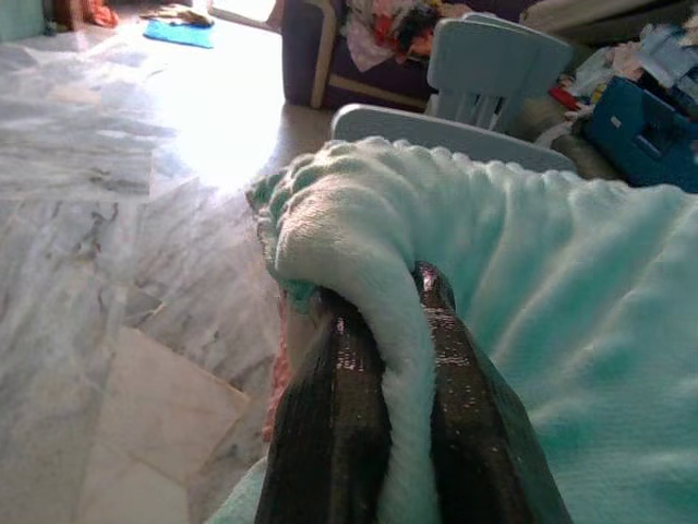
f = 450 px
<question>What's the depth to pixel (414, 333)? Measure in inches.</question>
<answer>Its depth is about 2.5 inches.</answer>
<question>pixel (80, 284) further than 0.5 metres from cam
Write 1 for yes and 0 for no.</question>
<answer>1</answer>
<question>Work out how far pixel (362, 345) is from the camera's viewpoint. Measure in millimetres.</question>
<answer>That's 65 millimetres.</answer>
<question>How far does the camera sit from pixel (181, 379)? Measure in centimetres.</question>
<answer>Depth: 97.0 centimetres.</answer>
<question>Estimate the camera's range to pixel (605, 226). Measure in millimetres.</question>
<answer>Close to 128 millimetres.</answer>
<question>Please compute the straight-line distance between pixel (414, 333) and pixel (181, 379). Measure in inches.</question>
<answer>Somewhere around 39.8 inches.</answer>
